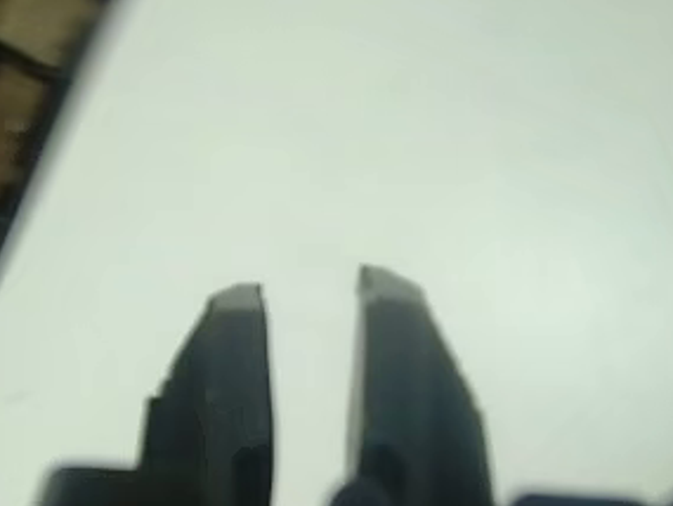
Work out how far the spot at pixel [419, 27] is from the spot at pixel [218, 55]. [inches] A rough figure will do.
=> roughly 6 inches
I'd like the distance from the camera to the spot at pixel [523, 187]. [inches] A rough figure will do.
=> roughly 10 inches
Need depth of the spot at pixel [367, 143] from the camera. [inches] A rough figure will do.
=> roughly 13 inches
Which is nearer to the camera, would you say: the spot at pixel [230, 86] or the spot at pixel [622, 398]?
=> the spot at pixel [622, 398]
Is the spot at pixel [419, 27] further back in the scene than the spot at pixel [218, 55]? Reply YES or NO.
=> NO
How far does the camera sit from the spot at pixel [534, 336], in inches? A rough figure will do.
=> roughly 9 inches
